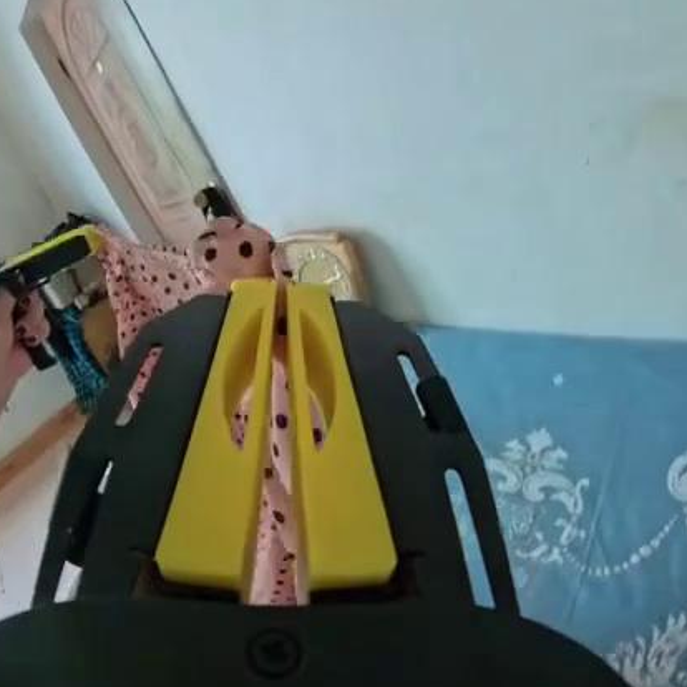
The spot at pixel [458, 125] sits 42 inches from the camera.
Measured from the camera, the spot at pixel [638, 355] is 43 inches away.
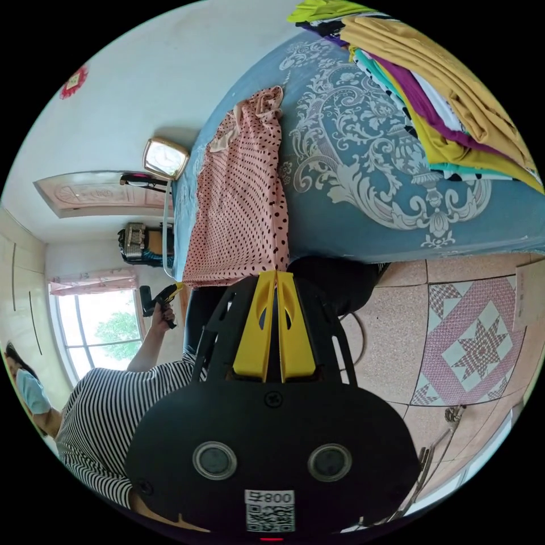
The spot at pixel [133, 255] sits 86 inches from the camera.
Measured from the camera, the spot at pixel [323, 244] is 11 inches away.
